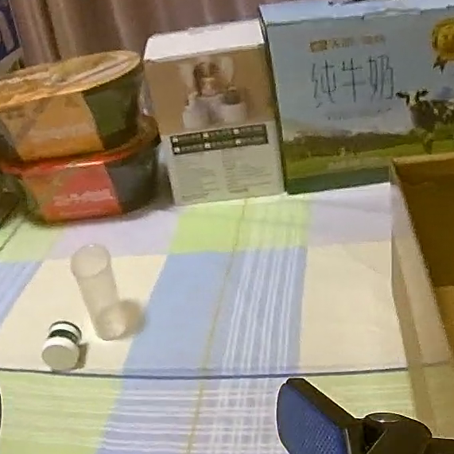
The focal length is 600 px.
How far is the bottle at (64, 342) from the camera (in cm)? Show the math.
Actual size ≈ 4.5 cm
Edges: (56, 371), (71, 323)
Size in the image = sqrt((71 - 56)^2 + (371 - 323)^2) = 50 px
Distance from the camera = focal length * actual size / size in the image = 600 * 4.5 / 50 = 54.0 cm
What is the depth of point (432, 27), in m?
0.55
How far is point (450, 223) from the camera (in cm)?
44.5
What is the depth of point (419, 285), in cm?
33.0
